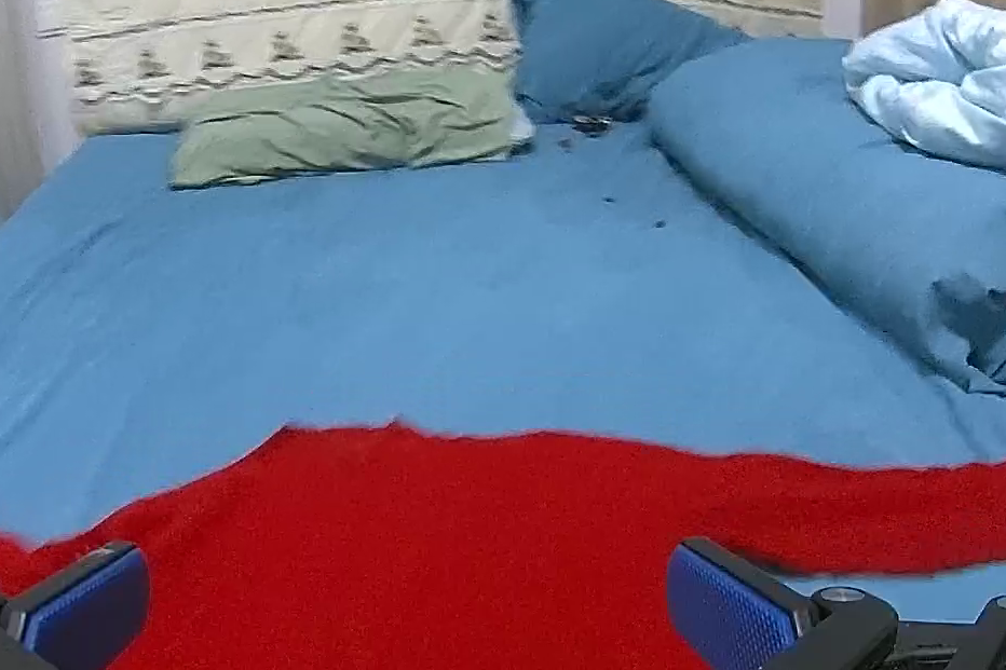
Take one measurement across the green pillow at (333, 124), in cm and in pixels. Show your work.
True size ≈ 61.6 cm
Edges: (179, 140), (519, 106)
Size in pixels = √((519 - 179)² + (140 - 106)²) = 342 px
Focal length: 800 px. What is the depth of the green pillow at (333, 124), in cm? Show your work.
Depth = focal length × true size / size in pixels = 800 × 61.6 / 342 = 144.1 cm
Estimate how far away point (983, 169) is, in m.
0.66
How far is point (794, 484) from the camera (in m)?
0.55
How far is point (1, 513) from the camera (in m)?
0.58
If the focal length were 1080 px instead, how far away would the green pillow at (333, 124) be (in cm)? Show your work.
Depth = focal length × true size / size in pixels = 1080 × 61.6 / 342 = 194.5 cm
